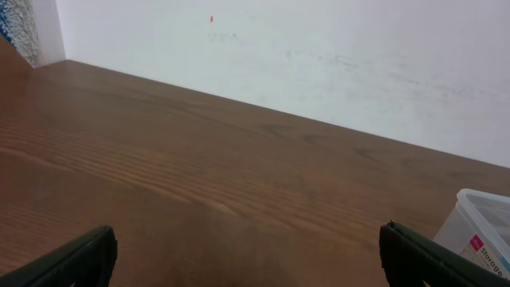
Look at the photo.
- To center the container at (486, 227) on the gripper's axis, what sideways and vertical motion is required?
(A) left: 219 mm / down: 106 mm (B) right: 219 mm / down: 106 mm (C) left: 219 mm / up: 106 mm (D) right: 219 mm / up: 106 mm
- B
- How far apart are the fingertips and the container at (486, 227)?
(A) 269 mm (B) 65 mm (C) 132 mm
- A
